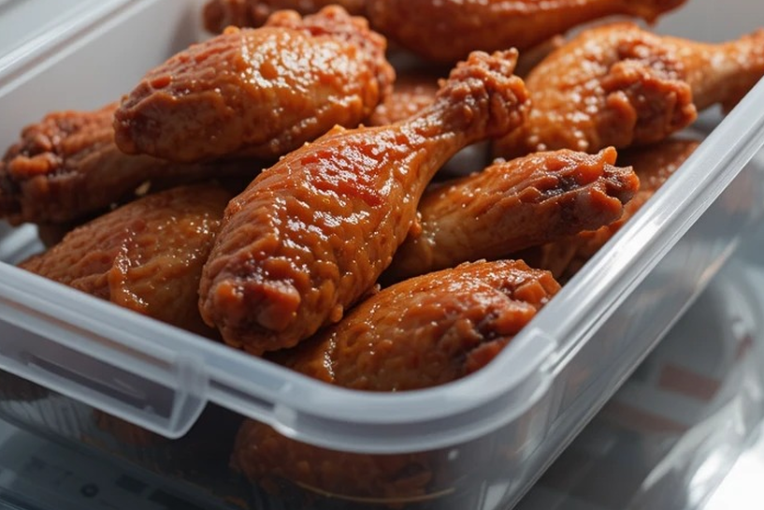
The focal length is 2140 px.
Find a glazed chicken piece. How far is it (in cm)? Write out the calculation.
Pixel: (343, 211)
Endpoints: (209, 323), (516, 58)
Apparent size = sqrt((516 - 209)**2 + (323 - 58)**2) = 406 px
Real size ~ 9.8 cm
Depth = focal length * real size / apparent size = 2140 * 9.8 / 406 = 51.7 cm
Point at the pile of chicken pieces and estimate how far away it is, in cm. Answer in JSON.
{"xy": [365, 153], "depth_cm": 53.2}
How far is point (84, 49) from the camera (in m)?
0.63
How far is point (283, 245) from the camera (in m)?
0.50
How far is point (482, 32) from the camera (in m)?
0.61
